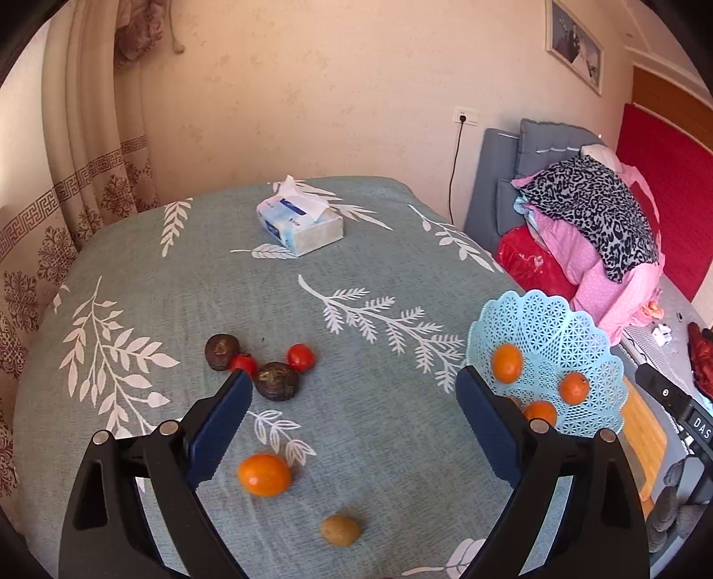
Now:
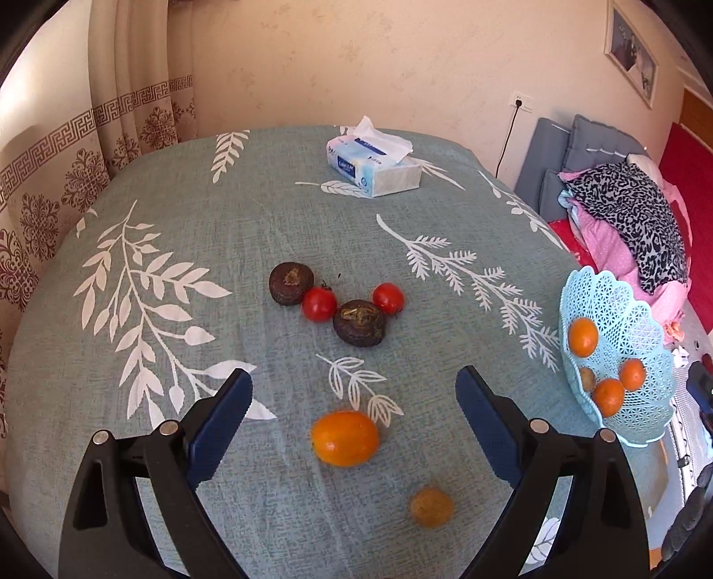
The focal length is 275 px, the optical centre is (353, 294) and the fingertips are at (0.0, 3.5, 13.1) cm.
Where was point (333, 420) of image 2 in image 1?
[251, 461]
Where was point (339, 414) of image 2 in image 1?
[255, 457]
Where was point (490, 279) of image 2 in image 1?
[407, 321]
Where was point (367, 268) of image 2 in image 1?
[287, 329]
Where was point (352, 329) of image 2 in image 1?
[267, 388]
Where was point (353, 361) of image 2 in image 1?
[273, 413]
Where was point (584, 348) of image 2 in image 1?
[509, 374]
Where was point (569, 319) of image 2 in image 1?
[493, 347]
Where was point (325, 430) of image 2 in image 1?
[249, 468]
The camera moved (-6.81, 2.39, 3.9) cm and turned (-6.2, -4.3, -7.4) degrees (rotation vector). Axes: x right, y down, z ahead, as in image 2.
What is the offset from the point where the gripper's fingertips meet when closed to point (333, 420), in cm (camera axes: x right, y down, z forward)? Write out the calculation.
In image 1: (251, 461)
Lens distortion: too large to triangulate
Depth by eye ≈ 15.0 cm
Right of the camera ≈ -1.2 cm
Down from the camera ≈ 7.4 cm
From the fingertips = (right, down, depth) - fingertips = (-1.2, 7.4, 15.0) - (0.0, 3.5, 13.1) = (-1.2, 3.9, 1.9) cm
Is that point where the fingertips would close? no
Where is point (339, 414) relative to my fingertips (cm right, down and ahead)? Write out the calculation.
In image 1: (255, 457)
Lens distortion: too large to triangulate
Depth by eye ≈ 15.4 cm
Right of the camera ≈ -0.9 cm
Down from the camera ≈ 7.3 cm
From the fingertips = (right, down, depth) - fingertips = (-0.9, 7.3, 15.4) - (0.0, 3.5, 13.1) = (-0.9, 3.8, 2.3) cm
Is that point where the fingertips would close? no
